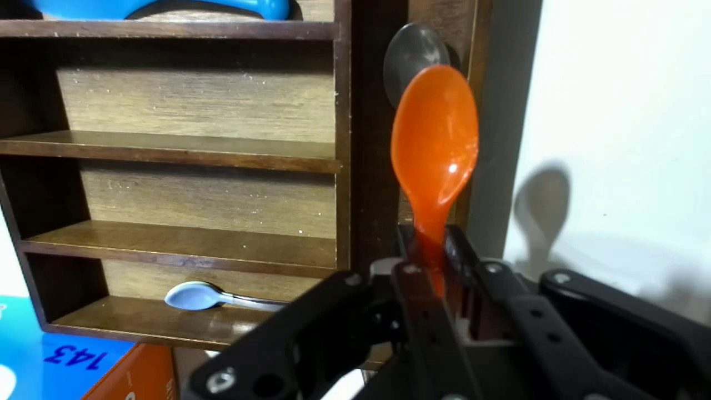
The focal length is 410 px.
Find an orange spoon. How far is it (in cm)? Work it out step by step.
Location: (435, 128)
Edge pixels: (395, 172), (465, 184)
Apparent size = √((465 - 395)² + (184 - 172)²) = 71 px
True size ≈ 2.7 cm
Depth = focal length · true size / apparent size = 410 · 2.7 / 71 = 15.6 cm
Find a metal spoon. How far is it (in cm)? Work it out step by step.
Location: (415, 51)
Edge pixels: (383, 79), (438, 35)
Apparent size = √((438 - 383)² + (79 - 35)²) = 70 px
True size ≈ 3.9 cm
Depth = focal length · true size / apparent size = 410 · 3.9 / 70 = 22.8 cm
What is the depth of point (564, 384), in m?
0.074
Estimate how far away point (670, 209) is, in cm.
26.4
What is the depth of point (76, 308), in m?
0.326
